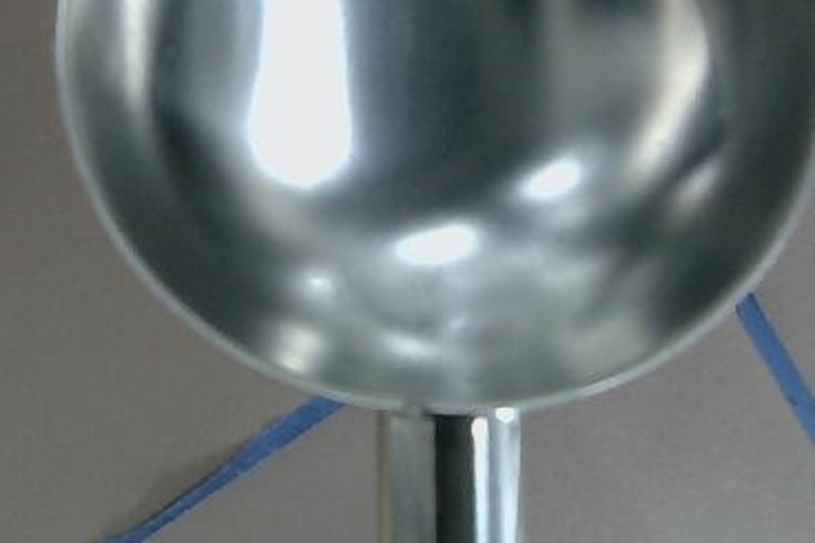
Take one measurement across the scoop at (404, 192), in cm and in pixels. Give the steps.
Physical span ≈ 9.3 cm
Opposite edges: (91, 192), (802, 192)
Span in pixels = 802 − 91 = 711 px
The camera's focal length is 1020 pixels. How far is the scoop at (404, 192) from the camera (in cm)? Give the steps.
Distance = focal length × physical span ÷ span in pixels = 1020 × 9.3 ÷ 711 = 13.3 cm
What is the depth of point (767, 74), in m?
0.135
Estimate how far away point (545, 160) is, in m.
0.131
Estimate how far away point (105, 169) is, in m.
0.134
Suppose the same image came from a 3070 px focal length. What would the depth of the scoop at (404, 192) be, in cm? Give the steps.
Distance = focal length × physical span ÷ span in pixels = 3070 × 9.3 ÷ 711 = 40.2 cm
